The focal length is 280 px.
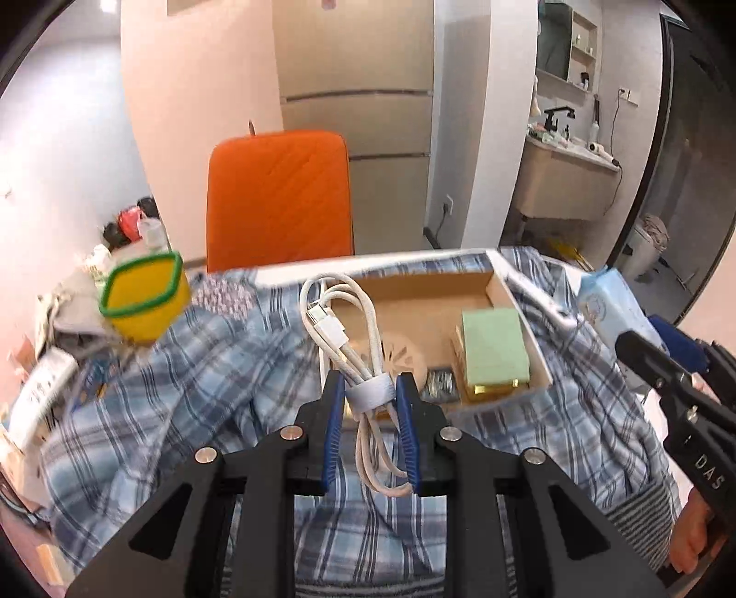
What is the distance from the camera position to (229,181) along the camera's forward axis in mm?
541

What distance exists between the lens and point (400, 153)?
907mm

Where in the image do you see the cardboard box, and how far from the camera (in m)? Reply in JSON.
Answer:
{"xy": [520, 318], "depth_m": 0.314}

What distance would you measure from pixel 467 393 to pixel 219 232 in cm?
63.4

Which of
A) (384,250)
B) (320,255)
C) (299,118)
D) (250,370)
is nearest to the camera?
(250,370)

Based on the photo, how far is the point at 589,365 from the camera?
27.8 cm

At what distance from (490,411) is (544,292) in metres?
0.22

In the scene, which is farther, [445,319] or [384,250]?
[384,250]

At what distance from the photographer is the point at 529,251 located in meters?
0.45

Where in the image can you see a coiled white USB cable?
(350, 331)

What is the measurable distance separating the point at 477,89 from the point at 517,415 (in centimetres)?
120.4

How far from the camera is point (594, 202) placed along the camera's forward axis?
3.939 feet

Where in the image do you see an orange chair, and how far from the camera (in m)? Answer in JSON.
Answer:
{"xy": [278, 198], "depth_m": 0.555}

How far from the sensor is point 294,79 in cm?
65.4

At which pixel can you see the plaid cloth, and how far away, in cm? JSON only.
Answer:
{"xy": [184, 391], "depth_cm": 22.0}

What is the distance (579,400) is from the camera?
269 mm

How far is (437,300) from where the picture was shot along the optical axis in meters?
0.38

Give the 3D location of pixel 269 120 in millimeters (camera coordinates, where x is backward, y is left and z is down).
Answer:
(-1121, 483, -927)

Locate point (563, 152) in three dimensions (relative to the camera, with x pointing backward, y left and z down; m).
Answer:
(-0.958, -0.944, -0.744)

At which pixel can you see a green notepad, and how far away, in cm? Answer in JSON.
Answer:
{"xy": [495, 345], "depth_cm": 29.0}

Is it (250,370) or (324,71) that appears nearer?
(250,370)

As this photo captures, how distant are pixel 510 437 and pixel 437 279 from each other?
0.22 meters
